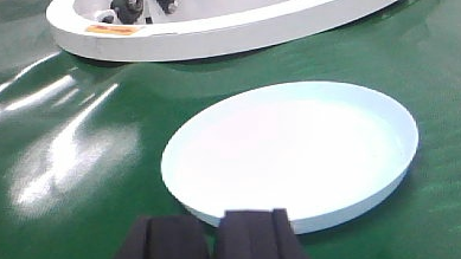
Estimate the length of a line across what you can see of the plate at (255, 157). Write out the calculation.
Actual span ≈ 17.6 cm
Edges: (162, 157), (411, 157)
Span in the image = 411 - 162 = 249 px
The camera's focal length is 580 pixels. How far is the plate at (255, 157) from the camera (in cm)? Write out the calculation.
Depth = focal length × actual span / span in the image = 580 × 17.6 / 249 = 41.0 cm
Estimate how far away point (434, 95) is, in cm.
47.3
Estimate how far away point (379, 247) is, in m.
0.33
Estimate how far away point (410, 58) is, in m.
0.54
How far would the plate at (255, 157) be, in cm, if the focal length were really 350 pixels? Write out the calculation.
Depth = focal length × actual span / span in the image = 350 × 17.6 / 249 = 24.7 cm
